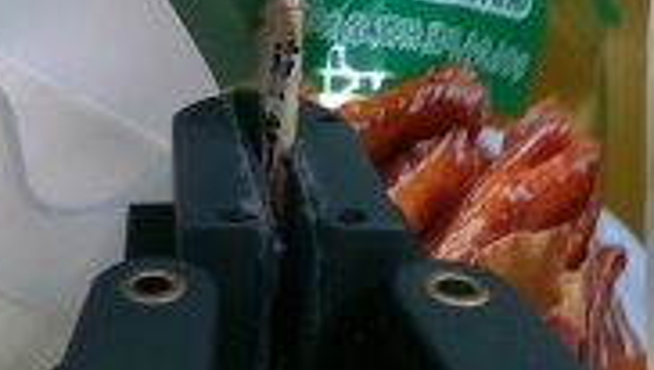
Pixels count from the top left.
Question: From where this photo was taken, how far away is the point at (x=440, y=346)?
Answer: 0.068 metres

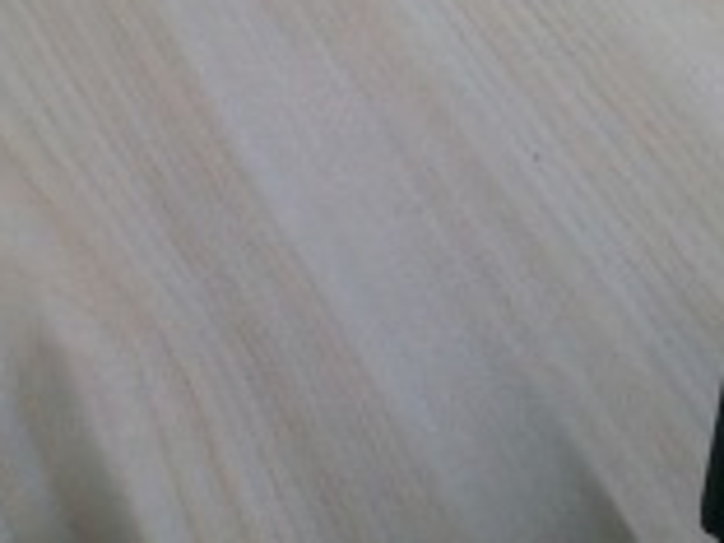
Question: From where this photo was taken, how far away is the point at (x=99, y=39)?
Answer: 0.143 metres

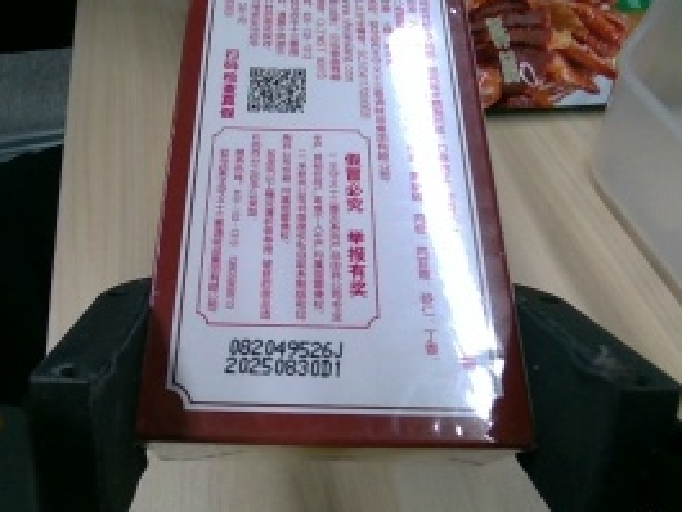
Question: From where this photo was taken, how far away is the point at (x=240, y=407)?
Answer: 0.071 metres

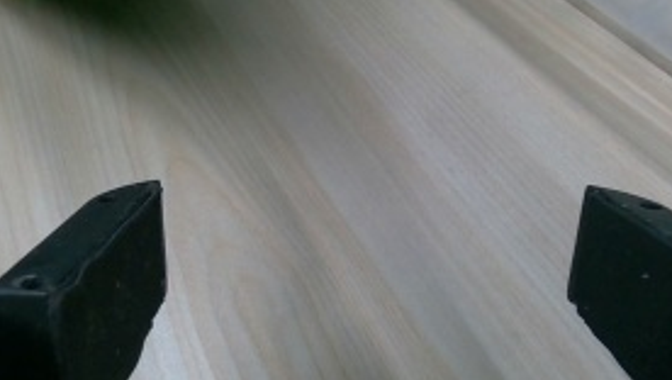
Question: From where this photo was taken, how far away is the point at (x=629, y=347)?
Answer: 0.083 metres

